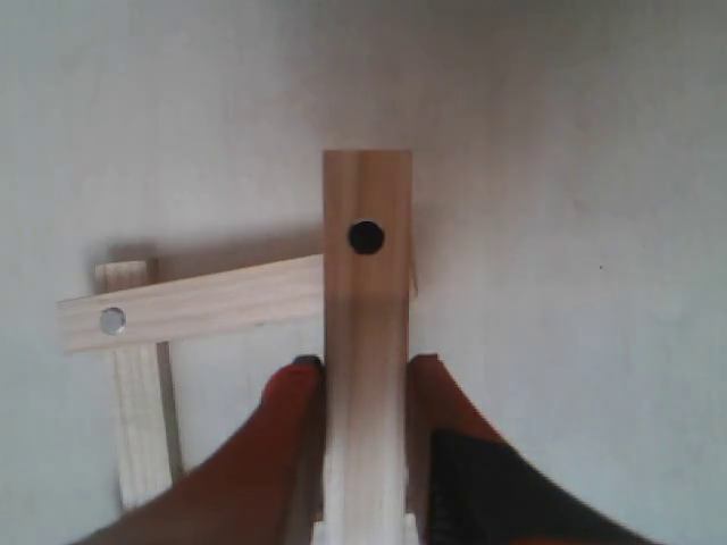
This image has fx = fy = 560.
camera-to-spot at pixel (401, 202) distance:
98 mm
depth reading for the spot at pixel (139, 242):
188 mm
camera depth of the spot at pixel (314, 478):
72 mm
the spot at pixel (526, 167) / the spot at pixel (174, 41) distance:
118 mm
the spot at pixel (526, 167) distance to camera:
158 mm
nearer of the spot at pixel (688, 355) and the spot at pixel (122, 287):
the spot at pixel (688, 355)
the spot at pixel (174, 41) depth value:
183 mm
